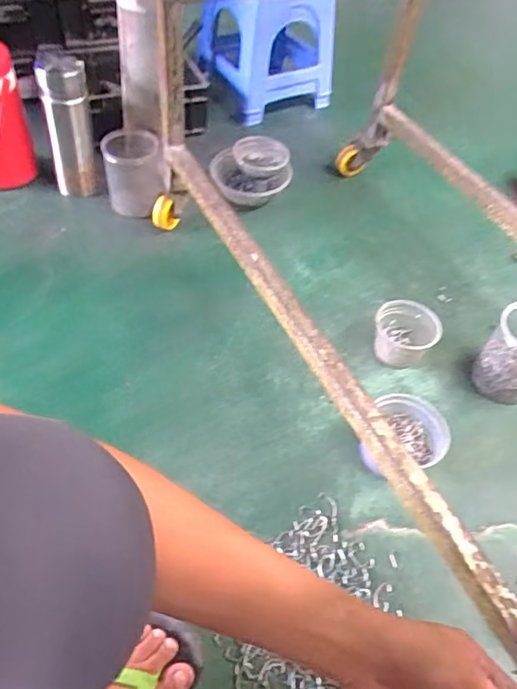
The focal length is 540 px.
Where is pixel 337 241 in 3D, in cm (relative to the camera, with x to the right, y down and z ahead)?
(16.3, -21.3, 111.3)

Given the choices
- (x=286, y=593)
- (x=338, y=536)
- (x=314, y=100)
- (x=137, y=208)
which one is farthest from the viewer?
(x=314, y=100)

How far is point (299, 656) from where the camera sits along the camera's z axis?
1.200 ft

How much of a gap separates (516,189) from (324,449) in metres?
0.88

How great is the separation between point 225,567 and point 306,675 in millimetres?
345

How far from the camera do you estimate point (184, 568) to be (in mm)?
355

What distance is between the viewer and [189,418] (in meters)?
0.81

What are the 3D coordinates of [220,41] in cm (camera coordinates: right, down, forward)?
(-10.5, -83.9, 148.9)

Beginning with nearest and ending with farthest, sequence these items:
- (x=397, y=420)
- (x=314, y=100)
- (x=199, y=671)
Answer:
(x=199, y=671) → (x=397, y=420) → (x=314, y=100)

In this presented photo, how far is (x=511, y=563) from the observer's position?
70.0cm

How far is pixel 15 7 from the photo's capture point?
44.57 inches

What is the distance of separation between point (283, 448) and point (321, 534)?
0.443 ft

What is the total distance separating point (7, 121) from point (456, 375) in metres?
0.99

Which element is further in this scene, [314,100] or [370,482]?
[314,100]

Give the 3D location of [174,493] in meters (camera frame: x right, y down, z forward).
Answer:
(-0.060, 0.106, 0.382)

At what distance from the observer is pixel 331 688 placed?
60.3 cm

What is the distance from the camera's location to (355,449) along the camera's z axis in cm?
80.3

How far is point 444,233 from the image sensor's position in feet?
3.69

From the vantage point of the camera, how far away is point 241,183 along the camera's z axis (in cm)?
110.8

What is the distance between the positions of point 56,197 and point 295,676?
943 mm

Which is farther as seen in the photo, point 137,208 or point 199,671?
point 137,208

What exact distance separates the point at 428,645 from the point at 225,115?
4.203 ft

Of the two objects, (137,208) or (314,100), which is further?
(314,100)
